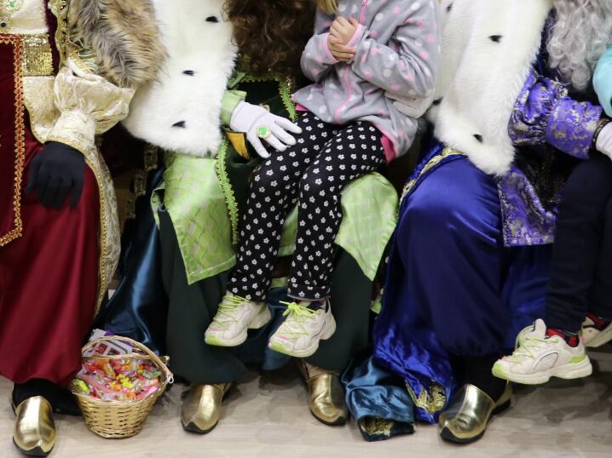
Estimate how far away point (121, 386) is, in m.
2.492
